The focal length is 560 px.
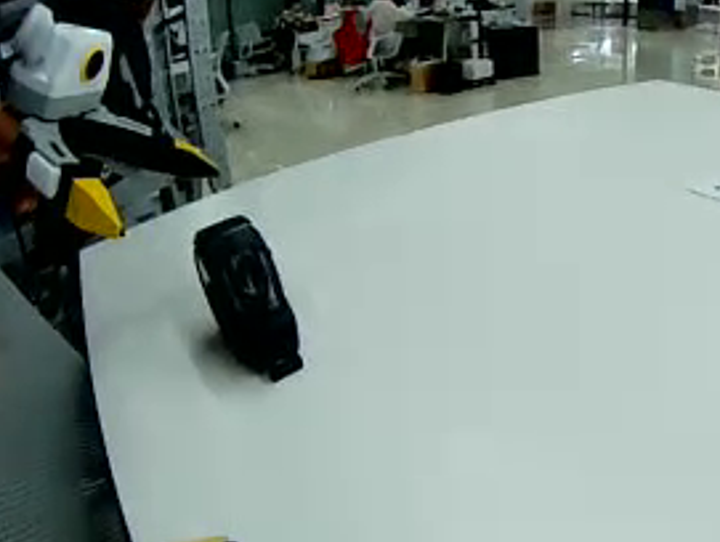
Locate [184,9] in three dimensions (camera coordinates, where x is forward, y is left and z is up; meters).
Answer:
(1.036, 0.398, 0.517)

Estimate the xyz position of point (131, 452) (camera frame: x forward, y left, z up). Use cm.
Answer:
(31.9, 15.0, -10.7)

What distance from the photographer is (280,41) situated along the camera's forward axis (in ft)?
20.172

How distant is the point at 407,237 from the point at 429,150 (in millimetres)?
285

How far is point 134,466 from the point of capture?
1.010ft

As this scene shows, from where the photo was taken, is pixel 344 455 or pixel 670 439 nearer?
pixel 670 439

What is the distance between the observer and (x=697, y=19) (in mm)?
4554

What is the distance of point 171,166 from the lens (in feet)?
1.476

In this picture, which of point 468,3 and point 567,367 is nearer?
point 567,367

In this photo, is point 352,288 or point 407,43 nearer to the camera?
point 352,288

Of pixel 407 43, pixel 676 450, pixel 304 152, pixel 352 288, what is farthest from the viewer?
pixel 407 43

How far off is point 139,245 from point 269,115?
422.6 centimetres

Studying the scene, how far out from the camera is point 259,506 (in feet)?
0.876

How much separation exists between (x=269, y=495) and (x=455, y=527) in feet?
0.323

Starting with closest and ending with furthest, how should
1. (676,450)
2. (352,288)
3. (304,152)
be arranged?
(676,450), (352,288), (304,152)

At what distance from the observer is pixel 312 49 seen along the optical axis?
561.5cm

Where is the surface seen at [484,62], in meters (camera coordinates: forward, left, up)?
(4.404, -0.961, 1.754)

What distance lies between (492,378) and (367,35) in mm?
5312

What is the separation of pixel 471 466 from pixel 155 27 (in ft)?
5.174

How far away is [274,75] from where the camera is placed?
6.161m

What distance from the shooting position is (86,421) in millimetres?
368

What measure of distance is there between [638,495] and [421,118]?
377.6 centimetres

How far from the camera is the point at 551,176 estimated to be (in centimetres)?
60.0
